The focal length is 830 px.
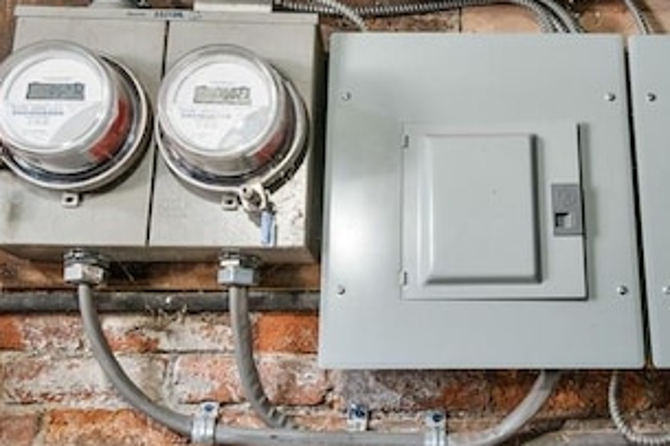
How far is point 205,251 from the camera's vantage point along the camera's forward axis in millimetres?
1089

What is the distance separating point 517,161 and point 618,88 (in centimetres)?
18

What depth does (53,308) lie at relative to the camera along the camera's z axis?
123 centimetres

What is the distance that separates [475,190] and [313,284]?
30 cm

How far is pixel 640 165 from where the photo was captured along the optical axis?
3.34 ft

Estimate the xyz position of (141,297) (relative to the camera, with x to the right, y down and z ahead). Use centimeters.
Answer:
(-26, 10, 121)

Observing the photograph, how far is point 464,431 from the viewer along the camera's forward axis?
1143 mm

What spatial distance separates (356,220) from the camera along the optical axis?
3.42 ft

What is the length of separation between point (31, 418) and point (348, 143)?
0.59m

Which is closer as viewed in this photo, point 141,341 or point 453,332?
point 453,332

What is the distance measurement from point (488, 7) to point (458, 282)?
50cm

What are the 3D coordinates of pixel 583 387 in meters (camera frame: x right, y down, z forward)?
(0.35, 0.23, 1.14)

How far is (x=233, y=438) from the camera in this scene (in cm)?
113

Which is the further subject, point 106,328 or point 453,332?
point 106,328

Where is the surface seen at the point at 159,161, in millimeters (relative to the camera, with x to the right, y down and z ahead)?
(-216, -78, 1090)

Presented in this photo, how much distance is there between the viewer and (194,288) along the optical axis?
1204 mm

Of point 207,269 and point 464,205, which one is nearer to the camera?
point 464,205

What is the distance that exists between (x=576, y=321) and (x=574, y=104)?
0.28 meters

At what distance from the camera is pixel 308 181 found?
3.49 ft

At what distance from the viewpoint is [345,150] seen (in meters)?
1.06

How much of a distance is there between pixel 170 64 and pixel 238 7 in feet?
0.55
